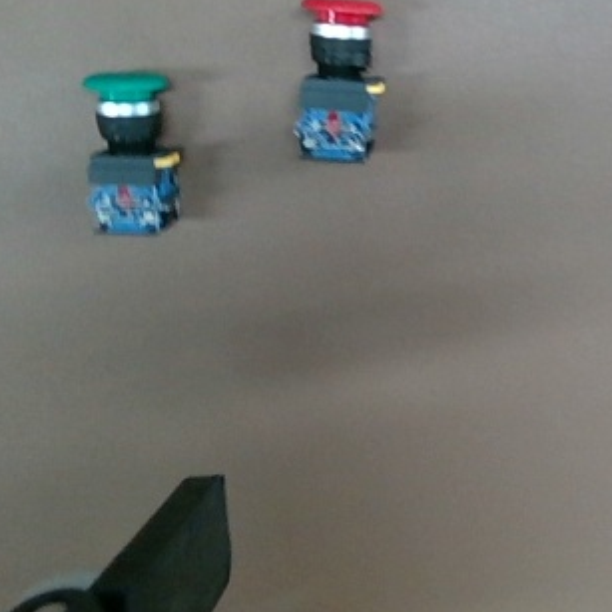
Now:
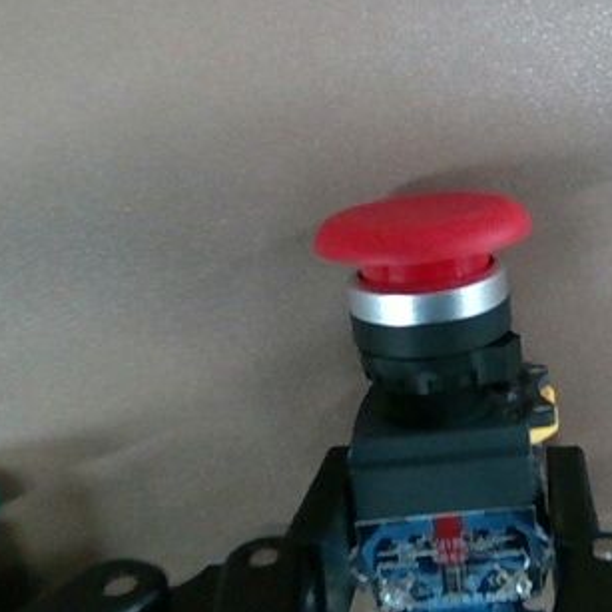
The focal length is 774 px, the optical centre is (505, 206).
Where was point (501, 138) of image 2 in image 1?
out of view
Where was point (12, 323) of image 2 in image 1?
[182, 10]
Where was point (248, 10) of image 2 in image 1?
out of view
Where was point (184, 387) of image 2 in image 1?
[247, 52]
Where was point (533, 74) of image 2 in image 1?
out of view
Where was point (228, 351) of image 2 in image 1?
[269, 40]
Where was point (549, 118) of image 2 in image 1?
out of view
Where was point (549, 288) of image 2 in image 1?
[406, 41]
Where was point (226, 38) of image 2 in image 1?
out of view
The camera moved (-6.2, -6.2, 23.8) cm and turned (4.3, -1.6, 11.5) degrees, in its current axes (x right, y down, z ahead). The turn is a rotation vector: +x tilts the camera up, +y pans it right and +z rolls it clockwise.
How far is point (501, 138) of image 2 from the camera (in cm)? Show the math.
In image 1: out of view, so can't triangulate
Depth ≈ 16.2 cm
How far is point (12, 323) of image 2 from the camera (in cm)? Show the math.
In image 1: (182, 10)
Lens distortion: small
Without the rotation = (182, 10) rotated by (-4.3, 1.6, -11.5) degrees = (185, 136)
Parallax in y = 136 - 323 = -187 px
Pixels from centre = 136 - 206 = -70 px
Depth = (focal length * move down - pixels from centre * move ahead) / parallax = (774 * (-6.2) - (-70) * 23.8) / (-187) = (-4798.8 - (-1666)) / (-187) = -3132.8 / (-187) = 16.8 cm
